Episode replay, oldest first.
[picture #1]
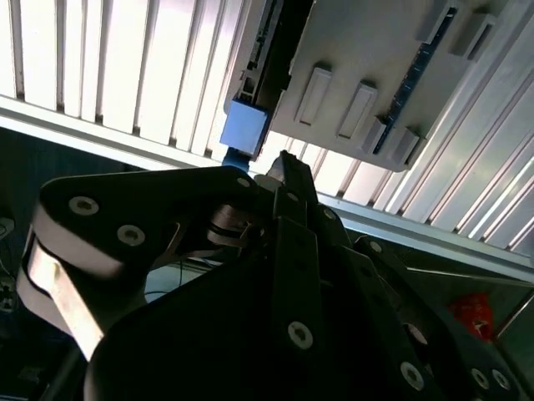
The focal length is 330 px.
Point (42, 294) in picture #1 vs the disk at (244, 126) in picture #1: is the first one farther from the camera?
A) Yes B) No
B) No
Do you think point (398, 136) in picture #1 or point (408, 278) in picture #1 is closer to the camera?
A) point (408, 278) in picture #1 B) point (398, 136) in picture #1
A) point (408, 278) in picture #1
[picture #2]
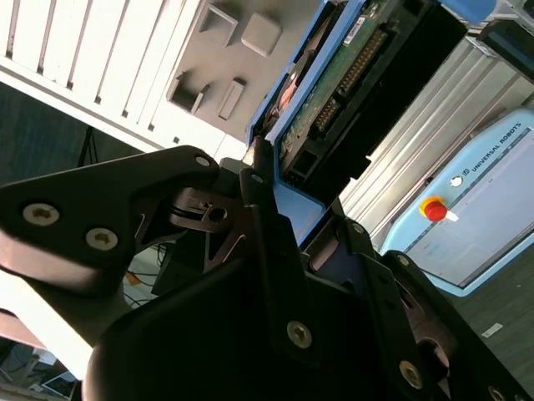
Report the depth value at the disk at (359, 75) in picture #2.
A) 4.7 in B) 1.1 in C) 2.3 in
A) 4.7 in
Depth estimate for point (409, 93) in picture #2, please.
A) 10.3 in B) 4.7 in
B) 4.7 in
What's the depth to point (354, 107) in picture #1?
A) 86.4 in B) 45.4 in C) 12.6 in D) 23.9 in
C) 12.6 in
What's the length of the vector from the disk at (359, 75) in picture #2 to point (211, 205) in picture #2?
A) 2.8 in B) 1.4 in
A) 2.8 in
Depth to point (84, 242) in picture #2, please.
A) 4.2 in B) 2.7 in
B) 2.7 in
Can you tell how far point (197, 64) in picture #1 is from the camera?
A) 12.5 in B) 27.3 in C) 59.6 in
A) 12.5 in
